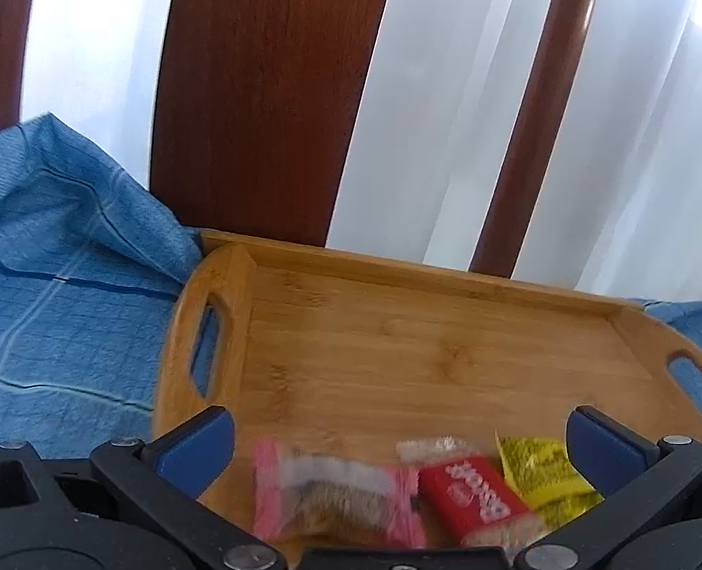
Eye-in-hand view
Q: camera to point (384,378) longer than camera to the yellow packet @ (543,471)? Format: JSON
A: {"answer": true}
Q: Checking: how far is the red Biscoff bar @ (475,492) from my camera right now? Give it in mm. Format: JSON
A: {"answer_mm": 195}
Q: Find the distance between the yellow packet @ (543,471) and the bamboo tray @ (406,332). Give it in mm. Format: JSON
A: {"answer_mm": 131}
Q: Given the bamboo tray @ (406,332) and the pink packet @ (336,497), return the one farther from the camera. Format: JSON
A: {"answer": "bamboo tray"}
